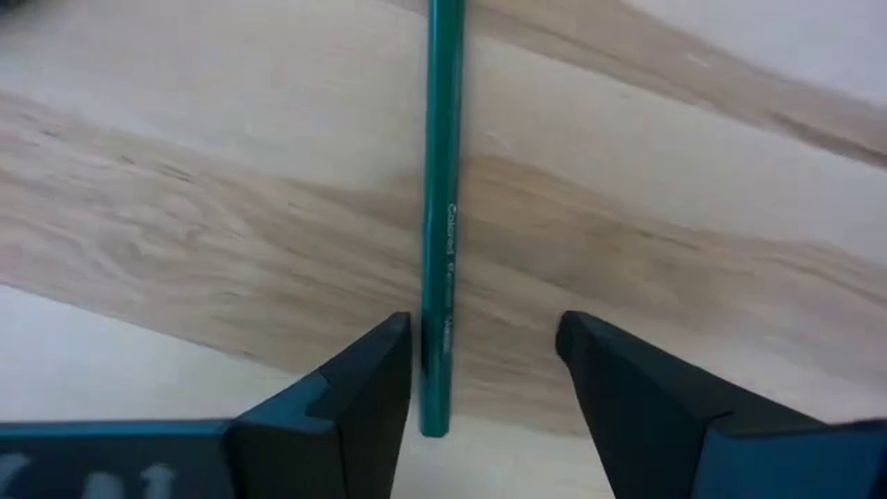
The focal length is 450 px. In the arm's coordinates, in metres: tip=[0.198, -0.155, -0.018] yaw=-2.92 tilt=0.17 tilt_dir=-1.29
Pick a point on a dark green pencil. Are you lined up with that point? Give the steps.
Dark green pencil: pixel (444, 208)
Going straight down, the gripper lands at: (489, 332)
Error right in the image ≈ -0.010 m
Error up in the image ≈ 0.031 m
Image right, in the arm's axes = (cos(yaw), sin(yaw)) = (cos(-2.92), sin(-2.92)) = (-0.976, -0.220)
Image up, in the arm's axes = (-sin(yaw), cos(yaw)) = (0.220, -0.976)
Move = error right * image right + error up * image up = -0.010 * (-0.976, -0.220) + 0.031 * (0.220, -0.976) = (0.017, -0.028) m
Goal = tip + move = (0.198, -0.155) + (0.017, -0.028) = (0.215, -0.183) m
Length of the move = sqrt(0.017^2 + (-0.028)^2) = 0.033 m
Lined up (within 0.02 m)? 0.033 >= 0.02, so no
